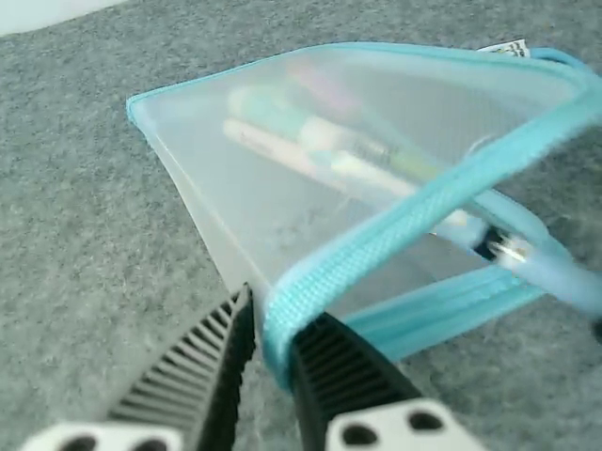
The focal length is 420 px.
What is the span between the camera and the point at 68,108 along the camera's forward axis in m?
0.259

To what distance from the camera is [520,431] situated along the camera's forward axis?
0.155 metres

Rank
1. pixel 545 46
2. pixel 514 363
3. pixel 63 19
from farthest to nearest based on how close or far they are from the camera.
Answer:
1. pixel 63 19
2. pixel 545 46
3. pixel 514 363

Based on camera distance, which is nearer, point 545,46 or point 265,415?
point 265,415

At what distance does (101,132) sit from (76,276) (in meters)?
0.088

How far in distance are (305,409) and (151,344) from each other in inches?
4.79

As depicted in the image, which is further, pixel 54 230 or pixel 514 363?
pixel 54 230

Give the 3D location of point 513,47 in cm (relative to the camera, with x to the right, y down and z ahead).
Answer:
(11.1, -9.5, 22.2)

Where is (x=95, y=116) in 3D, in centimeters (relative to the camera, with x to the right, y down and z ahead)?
(-12.1, -6.6, 25.1)

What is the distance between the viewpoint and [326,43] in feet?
0.849

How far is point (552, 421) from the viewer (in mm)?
155

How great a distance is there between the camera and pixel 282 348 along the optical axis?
0.099m

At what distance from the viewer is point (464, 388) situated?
0.163 m

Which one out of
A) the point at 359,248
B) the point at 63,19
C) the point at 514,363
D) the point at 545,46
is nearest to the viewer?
the point at 359,248

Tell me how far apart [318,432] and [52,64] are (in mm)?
304

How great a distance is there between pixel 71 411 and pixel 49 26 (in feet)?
0.877

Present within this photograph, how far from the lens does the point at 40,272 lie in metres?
0.211

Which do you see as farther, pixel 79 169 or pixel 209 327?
pixel 79 169

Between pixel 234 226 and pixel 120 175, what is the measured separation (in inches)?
3.83

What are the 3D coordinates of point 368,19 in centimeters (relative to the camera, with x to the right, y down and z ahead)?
(3.9, -12.1, 24.5)

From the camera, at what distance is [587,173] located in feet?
0.622

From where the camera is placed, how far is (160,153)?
8.49 inches

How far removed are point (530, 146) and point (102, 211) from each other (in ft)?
0.643
